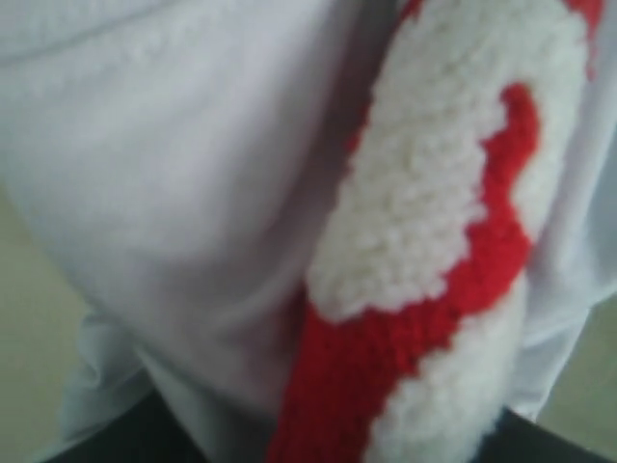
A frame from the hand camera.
**Need depth of the spot at column 37, row 316 from the camera. (in m) Just the number.**
0.347

**I'm wondering how far the spot at column 262, row 419 is from the spot at column 604, row 349. (in m) Just the number.**
0.288

**In terms of distance to the camera, which is greater: the spot at column 604, row 349 or the spot at column 75, row 306?**
spot at column 75, row 306

**What's the additional depth of the spot at column 37, row 257 compared with the spot at column 262, row 419? (in m) Just the number.**
0.283

**What depth does the camera see the spot at column 606, row 384 at? (in m) Just the number.**
0.285

**Compute the depth of the spot at column 65, row 300 in camera coordinates. (in m) Just the number.**
0.346

**how far is it the spot at column 37, row 257 to the spot at column 75, row 306
(in m) Just the number.**
0.048

